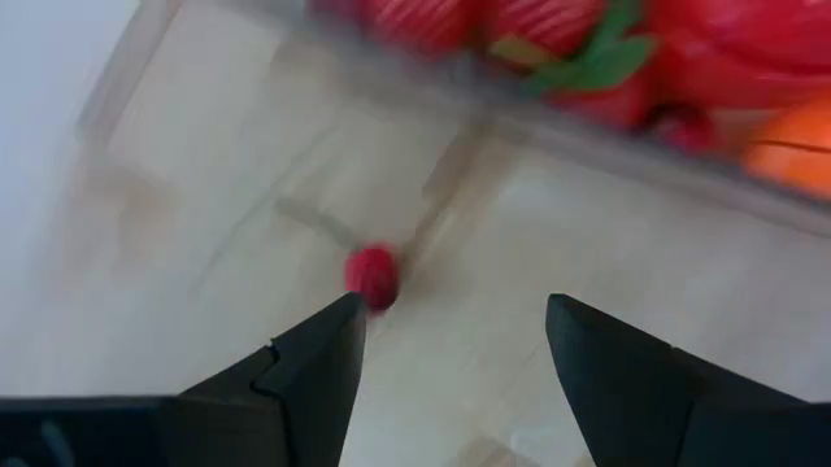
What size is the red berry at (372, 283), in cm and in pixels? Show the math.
Actual size ≈ 2.2 cm
Edge pixels: (372, 244), (372, 310)
Size in pixels = 310 − 244 = 66 px
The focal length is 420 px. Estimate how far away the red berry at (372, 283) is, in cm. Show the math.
Depth = focal length × actual size / size in pixels = 420 × 2.2 / 66 = 14.0 cm
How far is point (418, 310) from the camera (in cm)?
15.3
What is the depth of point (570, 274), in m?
0.153
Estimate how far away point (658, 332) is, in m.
0.157
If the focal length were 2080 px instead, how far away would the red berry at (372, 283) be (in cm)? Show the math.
Depth = focal length × actual size / size in pixels = 2080 × 2.2 / 66 = 69.3 cm
